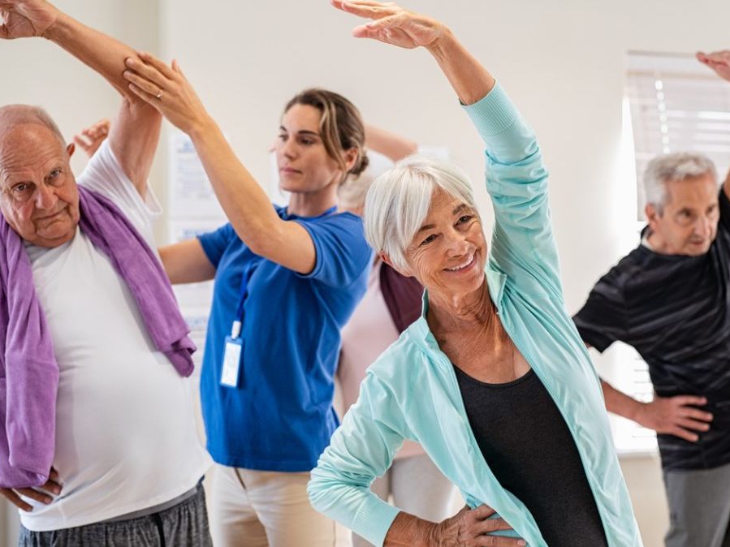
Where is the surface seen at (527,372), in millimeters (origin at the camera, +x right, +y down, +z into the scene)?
(278, 169, 1472)

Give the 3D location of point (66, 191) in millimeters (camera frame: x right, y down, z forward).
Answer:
(-628, -172, 1793)

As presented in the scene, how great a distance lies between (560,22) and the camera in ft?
13.1

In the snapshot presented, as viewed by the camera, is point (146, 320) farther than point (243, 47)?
No

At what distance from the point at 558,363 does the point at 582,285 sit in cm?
267

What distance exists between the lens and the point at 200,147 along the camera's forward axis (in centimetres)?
184

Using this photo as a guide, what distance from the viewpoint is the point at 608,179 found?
4055 millimetres

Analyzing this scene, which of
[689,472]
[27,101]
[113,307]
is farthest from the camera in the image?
[27,101]

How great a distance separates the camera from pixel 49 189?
5.77 feet

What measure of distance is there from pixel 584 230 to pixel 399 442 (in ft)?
8.75

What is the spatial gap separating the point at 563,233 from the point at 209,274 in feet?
7.04

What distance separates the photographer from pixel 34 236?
180 cm

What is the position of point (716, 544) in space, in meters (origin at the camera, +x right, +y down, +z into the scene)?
(1.12, 0.87, 2.75)

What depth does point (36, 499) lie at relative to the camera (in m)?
1.75

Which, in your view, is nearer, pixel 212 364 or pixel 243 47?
pixel 212 364

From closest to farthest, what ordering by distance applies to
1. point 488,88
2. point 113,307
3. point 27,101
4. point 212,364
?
point 488,88, point 113,307, point 212,364, point 27,101

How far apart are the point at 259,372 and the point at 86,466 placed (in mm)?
468

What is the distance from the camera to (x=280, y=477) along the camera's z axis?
81.0 inches

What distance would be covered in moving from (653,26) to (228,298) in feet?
9.52

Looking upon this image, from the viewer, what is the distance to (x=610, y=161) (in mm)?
4055

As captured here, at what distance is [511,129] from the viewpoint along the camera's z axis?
4.80 ft

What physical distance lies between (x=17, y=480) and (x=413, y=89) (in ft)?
8.57
